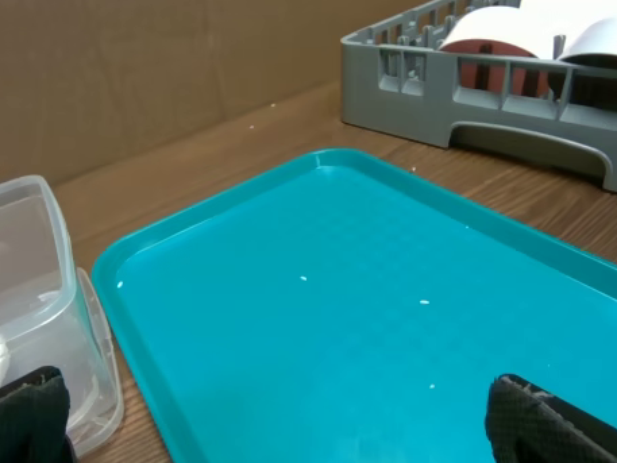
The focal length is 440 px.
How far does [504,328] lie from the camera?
0.969 ft

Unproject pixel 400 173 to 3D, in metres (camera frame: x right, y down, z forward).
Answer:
(0.090, -0.057, 0.444)

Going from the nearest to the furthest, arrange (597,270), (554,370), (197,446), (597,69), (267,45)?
(197,446)
(554,370)
(597,270)
(597,69)
(267,45)

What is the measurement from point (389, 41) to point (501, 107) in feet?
0.76

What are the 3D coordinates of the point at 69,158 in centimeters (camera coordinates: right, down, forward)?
(-31.2, -9.5, 55.1)

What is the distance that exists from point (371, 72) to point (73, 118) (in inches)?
14.74

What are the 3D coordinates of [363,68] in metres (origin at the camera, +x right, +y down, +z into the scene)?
(0.066, -0.198, 0.538)

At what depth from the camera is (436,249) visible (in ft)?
1.20

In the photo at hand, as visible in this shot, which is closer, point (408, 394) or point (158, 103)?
point (408, 394)

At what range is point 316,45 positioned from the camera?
27.36 inches

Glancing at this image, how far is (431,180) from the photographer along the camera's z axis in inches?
18.08

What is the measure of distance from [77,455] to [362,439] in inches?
6.56

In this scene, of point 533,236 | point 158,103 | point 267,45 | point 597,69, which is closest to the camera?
point 533,236

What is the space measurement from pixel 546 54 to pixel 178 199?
0.39 meters

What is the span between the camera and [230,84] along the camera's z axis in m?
0.64

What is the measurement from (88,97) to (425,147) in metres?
0.42

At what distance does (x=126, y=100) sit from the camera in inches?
22.08

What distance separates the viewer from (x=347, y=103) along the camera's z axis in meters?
0.58

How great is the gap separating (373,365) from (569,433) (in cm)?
21.6

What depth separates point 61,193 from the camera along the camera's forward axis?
53.0cm

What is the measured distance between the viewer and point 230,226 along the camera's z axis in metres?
0.42

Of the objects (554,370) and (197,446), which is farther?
(554,370)
